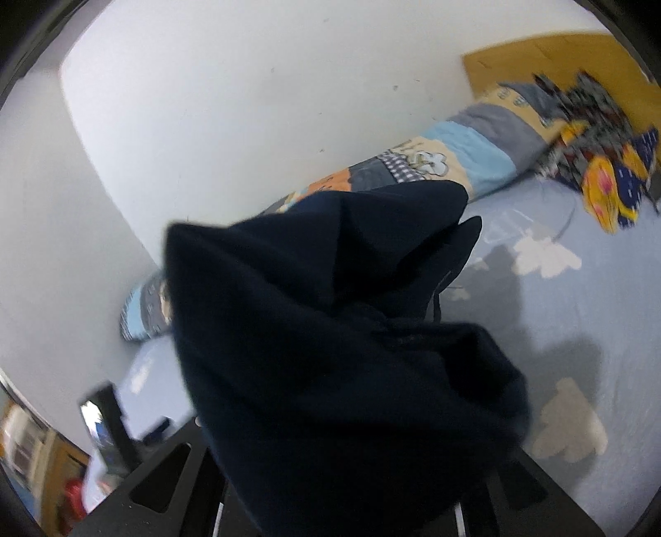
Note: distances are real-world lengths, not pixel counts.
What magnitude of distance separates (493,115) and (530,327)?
55.6cm

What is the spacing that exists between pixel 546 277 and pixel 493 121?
0.45 m

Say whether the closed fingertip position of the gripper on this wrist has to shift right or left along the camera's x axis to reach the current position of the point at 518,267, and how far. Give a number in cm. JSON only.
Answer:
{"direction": "right", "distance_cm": 28.1}

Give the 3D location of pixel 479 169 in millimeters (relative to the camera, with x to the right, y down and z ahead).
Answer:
(336, -269, 479)

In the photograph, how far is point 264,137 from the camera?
3.021ft

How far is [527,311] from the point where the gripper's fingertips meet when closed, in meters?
0.28

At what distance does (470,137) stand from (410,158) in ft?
0.60

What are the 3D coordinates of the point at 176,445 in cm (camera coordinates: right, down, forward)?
(-4.5, 4.6, 5.0)

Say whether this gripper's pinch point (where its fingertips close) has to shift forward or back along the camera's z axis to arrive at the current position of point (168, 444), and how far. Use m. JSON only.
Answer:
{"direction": "back", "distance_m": 0.079}

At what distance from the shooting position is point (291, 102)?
849mm

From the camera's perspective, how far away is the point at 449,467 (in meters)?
0.04

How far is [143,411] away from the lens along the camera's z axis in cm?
47.1

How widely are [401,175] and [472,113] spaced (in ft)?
1.14

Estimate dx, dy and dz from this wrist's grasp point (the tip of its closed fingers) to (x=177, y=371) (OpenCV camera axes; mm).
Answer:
(-416, 195, 417)

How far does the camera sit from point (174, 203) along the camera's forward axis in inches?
39.88

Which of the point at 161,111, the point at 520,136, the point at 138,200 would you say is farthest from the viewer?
the point at 138,200

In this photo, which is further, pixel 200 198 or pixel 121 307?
pixel 200 198

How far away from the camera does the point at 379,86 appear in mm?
829

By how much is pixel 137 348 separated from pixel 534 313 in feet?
4.21

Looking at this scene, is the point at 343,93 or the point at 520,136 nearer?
the point at 520,136

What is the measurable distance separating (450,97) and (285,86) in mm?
744

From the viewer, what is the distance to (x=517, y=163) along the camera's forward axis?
1.407 ft

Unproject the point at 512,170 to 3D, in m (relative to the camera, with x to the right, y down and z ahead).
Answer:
(0.413, -0.265, 0.442)

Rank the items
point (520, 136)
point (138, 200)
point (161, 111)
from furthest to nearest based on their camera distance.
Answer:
point (138, 200)
point (161, 111)
point (520, 136)

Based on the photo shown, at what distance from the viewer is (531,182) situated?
0.46 metres

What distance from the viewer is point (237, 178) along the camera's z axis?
3.287 ft

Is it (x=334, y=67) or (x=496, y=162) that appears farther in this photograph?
(x=334, y=67)
